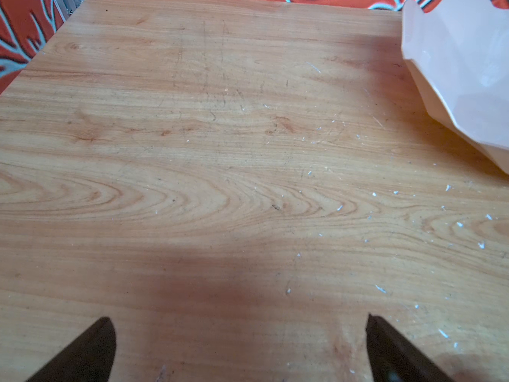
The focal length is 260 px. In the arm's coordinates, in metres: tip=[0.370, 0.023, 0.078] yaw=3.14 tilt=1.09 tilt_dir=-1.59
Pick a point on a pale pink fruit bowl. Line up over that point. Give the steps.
Pale pink fruit bowl: pixel (503, 67)
Spot straight below the gripper: (234, 348)
Offset right in the image ≈ 0.291 m
Offset up in the image ≈ 0.240 m
Image right, in the arm's axes = (cos(yaw), sin(yaw)) = (cos(3.14), sin(3.14)) = (-1.000, 0.002)
Image up, in the arm's axes = (-sin(yaw), cos(yaw)) = (-0.002, -1.000)
Move = offset right × image right + offset up × image up = 0.291 × (-1.000, 0.002) + 0.240 × (-0.002, -1.000) = (-0.291, -0.239) m
Goal = tip + move = (0.370, 0.023) + (-0.291, -0.239) = (0.079, -0.216) m
Length of the move = √((-0.291)² + (-0.239)²) = 0.377 m
Lined up before the move (within 0.02 m)? 0.377 ≥ 0.02, so no
